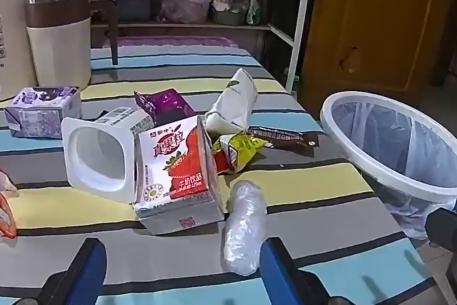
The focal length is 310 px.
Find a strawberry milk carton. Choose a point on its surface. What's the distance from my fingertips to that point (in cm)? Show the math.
Where the fingertips would meet: at (184, 242), depth ≈ 13.1 cm
Strawberry milk carton: at (178, 192), depth ≈ 19.0 cm
Ahead = object depth - fingertip depth = 19.0 - 13.1 = 5.9 cm
Right of the fingertips ≈ -0.4 cm
Down from the fingertips ≈ -1.6 cm
Straight-line distance = sqrt(ahead^2 + right^2 + down^2) = sqrt(5.9^2 + (-0.4)^2 + (-1.6)^2) = 6.1 cm
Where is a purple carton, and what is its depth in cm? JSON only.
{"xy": [34, 114], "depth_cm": 28.4}
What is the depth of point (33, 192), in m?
0.242
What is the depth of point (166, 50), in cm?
53.4
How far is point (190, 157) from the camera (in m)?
0.206
